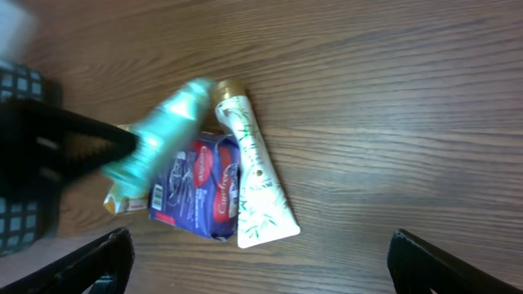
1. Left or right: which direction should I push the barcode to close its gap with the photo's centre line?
right
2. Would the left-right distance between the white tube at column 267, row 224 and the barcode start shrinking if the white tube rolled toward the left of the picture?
yes
